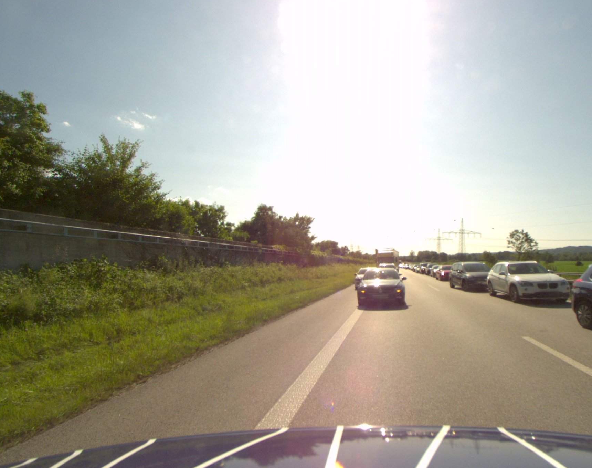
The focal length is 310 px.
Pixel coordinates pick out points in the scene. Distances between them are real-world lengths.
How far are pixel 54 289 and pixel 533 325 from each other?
11.7m

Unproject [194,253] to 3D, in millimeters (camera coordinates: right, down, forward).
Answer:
(-4408, 935, 14934)

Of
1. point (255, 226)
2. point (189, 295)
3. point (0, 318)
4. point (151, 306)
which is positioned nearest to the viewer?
point (0, 318)

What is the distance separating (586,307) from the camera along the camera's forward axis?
19.5 ft

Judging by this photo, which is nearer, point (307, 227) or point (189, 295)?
point (189, 295)

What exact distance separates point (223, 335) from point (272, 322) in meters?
2.36

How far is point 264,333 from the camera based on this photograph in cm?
814

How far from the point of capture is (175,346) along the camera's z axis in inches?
278

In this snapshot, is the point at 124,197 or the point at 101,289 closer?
the point at 101,289

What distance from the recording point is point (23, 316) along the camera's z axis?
6.79 metres

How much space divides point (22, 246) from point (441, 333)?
10.2 m

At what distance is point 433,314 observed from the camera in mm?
9469

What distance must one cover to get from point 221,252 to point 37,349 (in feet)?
35.3

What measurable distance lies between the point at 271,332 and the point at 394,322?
138 inches

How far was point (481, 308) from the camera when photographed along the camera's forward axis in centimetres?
1008

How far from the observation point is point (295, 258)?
94.0ft

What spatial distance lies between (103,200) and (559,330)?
1380cm

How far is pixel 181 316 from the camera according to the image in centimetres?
1009

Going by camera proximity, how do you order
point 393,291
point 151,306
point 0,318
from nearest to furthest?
point 0,318, point 151,306, point 393,291

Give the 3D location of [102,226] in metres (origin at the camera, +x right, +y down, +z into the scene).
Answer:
(-6.61, -0.18, 12.19)

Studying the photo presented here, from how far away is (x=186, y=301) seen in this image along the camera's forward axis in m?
11.4

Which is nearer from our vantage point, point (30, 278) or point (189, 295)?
point (30, 278)

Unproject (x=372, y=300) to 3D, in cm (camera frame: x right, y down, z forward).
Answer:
(272, 232, 1055)
